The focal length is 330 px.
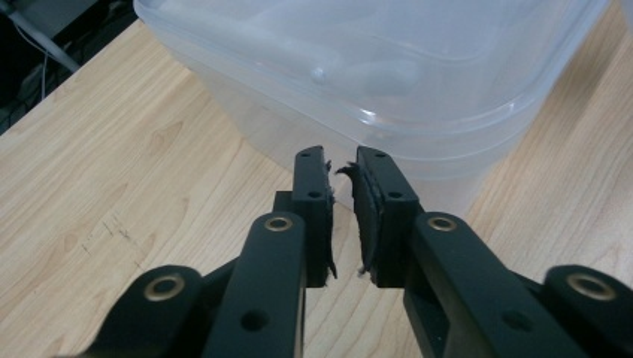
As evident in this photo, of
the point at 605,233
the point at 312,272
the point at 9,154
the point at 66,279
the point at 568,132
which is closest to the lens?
the point at 312,272

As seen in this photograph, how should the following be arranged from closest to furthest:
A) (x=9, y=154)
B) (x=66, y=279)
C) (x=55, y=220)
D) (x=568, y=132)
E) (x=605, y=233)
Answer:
1. (x=605, y=233)
2. (x=568, y=132)
3. (x=66, y=279)
4. (x=55, y=220)
5. (x=9, y=154)

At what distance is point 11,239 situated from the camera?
0.258 metres

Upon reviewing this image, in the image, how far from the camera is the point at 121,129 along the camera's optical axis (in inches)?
11.41

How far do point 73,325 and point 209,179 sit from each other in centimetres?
12.7

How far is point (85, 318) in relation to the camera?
0.689 ft

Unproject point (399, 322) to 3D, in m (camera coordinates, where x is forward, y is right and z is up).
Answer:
(0.167, 0.043, -0.074)

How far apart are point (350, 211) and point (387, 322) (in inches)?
2.62

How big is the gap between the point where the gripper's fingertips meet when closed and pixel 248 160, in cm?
14.2

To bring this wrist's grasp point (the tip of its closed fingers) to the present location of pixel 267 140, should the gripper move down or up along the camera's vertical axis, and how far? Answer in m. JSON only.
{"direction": "up", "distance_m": 0.027}

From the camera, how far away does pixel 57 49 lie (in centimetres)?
125.0

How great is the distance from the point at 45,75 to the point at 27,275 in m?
1.765

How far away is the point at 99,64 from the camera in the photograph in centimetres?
34.8

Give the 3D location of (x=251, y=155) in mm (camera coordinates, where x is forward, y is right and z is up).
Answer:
(241, -48, 17)

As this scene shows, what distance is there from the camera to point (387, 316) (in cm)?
17.0

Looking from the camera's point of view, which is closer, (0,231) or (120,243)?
(120,243)

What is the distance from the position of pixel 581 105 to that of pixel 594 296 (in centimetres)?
19.5

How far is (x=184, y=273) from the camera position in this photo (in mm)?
63

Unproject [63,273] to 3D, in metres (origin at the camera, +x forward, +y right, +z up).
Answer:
(0.231, -0.182, -0.068)

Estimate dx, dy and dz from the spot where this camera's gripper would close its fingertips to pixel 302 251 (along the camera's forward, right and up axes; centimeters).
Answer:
(-4.3, -1.3, -1.3)

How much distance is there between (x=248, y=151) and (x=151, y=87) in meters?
0.142

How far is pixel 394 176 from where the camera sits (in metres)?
0.093

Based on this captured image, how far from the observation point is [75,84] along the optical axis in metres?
0.342

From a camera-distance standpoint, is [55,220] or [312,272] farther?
[55,220]

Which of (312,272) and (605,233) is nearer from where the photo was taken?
(312,272)

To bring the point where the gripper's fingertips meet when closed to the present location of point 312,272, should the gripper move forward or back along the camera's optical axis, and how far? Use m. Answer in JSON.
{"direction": "back", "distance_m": 0.026}
